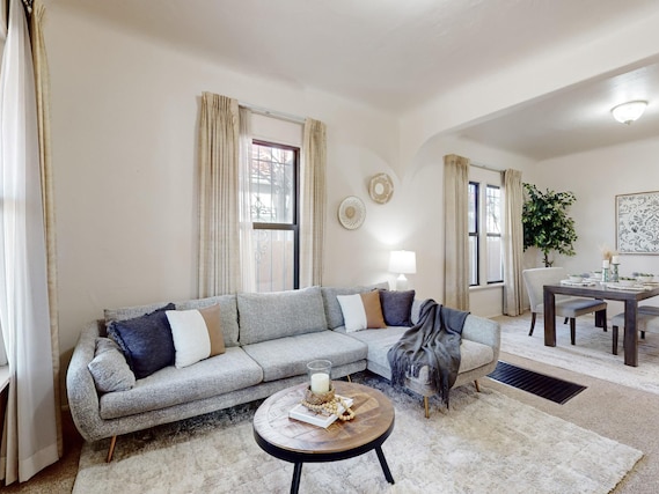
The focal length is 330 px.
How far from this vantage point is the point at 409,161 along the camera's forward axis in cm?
436

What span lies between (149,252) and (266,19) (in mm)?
2074

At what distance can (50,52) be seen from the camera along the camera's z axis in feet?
8.18

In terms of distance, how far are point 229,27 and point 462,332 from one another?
3.15 metres

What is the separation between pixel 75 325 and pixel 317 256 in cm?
217

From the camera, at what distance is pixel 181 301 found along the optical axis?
2878mm

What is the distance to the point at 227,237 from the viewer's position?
3087 mm

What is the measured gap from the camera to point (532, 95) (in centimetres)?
301

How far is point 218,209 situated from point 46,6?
6.09ft

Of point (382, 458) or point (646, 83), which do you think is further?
point (646, 83)

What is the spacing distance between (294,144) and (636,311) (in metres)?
3.94

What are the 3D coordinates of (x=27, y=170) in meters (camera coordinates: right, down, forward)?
(-1.73, -0.44, 1.93)

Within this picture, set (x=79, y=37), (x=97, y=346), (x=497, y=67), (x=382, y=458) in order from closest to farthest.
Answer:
(x=382, y=458)
(x=97, y=346)
(x=79, y=37)
(x=497, y=67)

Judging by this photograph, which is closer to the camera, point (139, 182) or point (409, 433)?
point (409, 433)

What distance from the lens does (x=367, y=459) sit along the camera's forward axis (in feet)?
6.42

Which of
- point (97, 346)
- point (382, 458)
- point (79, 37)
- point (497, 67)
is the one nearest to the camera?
point (382, 458)

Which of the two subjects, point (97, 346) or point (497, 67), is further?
point (497, 67)

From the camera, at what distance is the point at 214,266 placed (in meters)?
3.04

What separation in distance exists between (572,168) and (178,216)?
21.8ft

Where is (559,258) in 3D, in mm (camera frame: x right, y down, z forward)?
(4407, 220, 6370)

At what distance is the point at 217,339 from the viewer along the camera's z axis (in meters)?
2.59

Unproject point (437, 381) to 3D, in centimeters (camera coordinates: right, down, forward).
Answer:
(77, 96, 238)

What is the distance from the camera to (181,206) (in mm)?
2986
